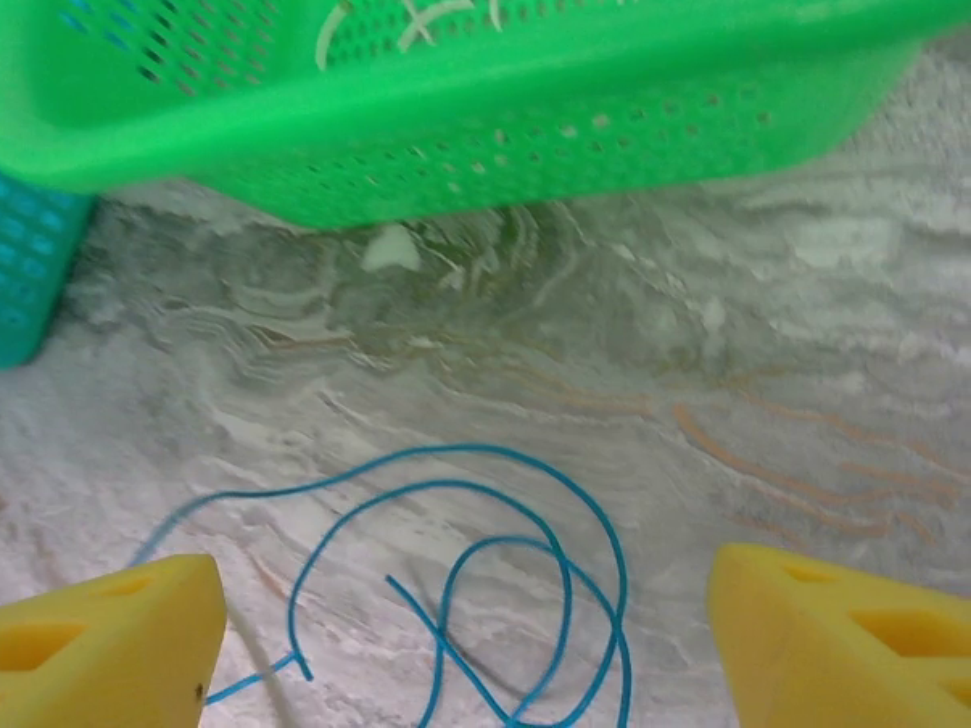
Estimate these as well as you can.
In gripper-forward terms, how far away is the green basket at x=429, y=124 from the tips, in mm? Reply in plain English. I'd say 43 mm.
What is the depth gap between the gripper fingertips and the teal basket at x=10, y=235, along the approach direction only, in mm? Reply in plain English. The teal basket at x=10, y=235: 164 mm.
Calculate the tool-frame translation, excluding approach, that aligns the gripper with the green basket at x=429, y=124. (in mm) Reply in plain English. Shift 6 mm to the left and 60 mm up.
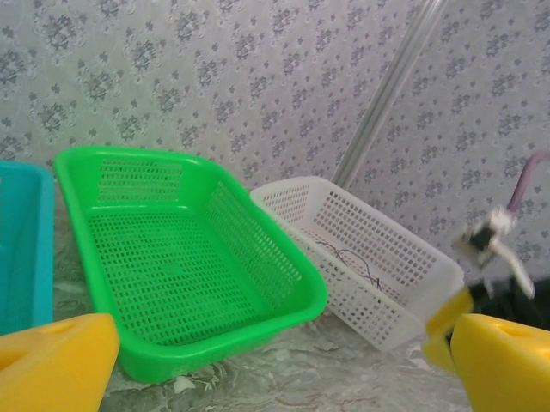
In gripper-forward terms, how far away is the green basket at x=199, y=278 from the tips, in mm? Reply in plain English. I'd say 322 mm.
What is the depth gap between the gripper fingertips and the teal basket at x=27, y=193, along the approach direction only, in mm? Reply in plain English. The teal basket at x=27, y=193: 285 mm.
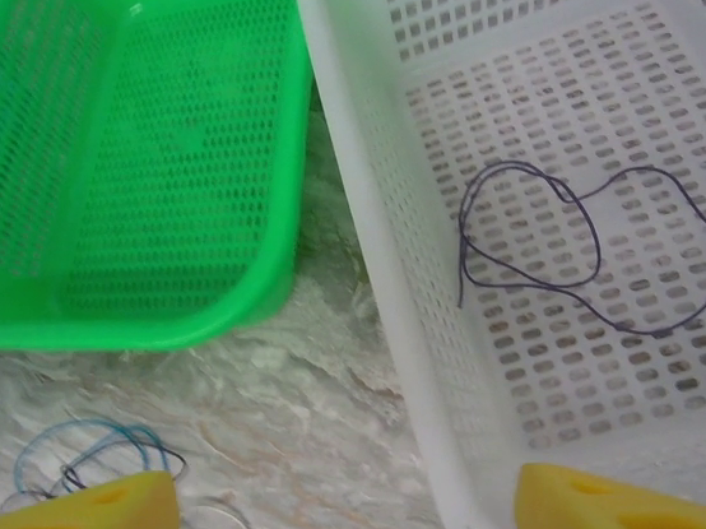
In gripper-forward terms, how far away is the white basket at x=586, y=88 from the tips, in mm? Reply in plain English. I'd say 277 mm.
What is the depth gap between the gripper fingertips and the green basket at x=119, y=135, along the approach direction only, in mm? Reply in plain English. The green basket at x=119, y=135: 364 mm.
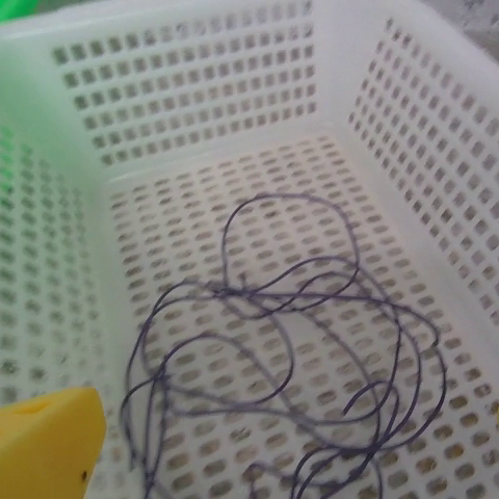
In gripper-forward terms, how far away is the white plastic basket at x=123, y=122 from the tips, in mm? Reply in plain English. I'd say 211 mm.
